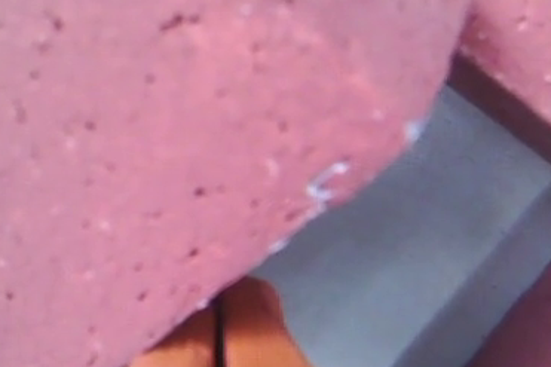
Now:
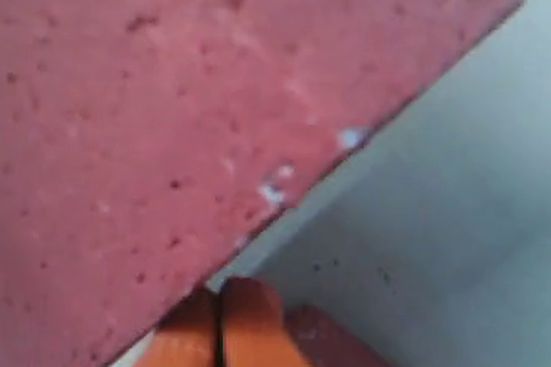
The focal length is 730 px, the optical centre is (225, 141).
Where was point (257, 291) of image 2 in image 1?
on the gripper
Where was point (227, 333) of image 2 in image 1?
on the gripper
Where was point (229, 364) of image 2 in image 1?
on the gripper
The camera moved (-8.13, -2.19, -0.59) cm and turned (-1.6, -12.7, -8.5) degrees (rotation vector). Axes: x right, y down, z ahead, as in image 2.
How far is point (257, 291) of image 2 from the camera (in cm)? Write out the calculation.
In image 1: it moves with the camera, so can't triangulate
Estimated depth: about 11.0 cm
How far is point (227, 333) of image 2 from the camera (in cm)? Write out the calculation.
In image 1: it moves with the camera, so can't triangulate
Estimated depth: about 9.6 cm
